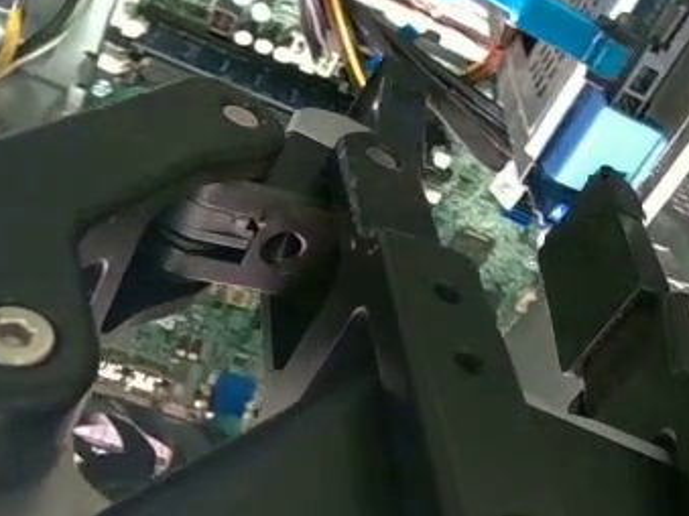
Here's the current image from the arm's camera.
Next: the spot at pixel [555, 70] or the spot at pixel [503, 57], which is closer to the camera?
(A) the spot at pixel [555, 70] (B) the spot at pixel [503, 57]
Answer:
A
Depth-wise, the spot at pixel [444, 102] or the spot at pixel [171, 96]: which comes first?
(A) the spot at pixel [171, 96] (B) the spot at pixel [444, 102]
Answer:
A
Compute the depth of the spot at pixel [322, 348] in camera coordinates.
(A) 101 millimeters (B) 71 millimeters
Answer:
A
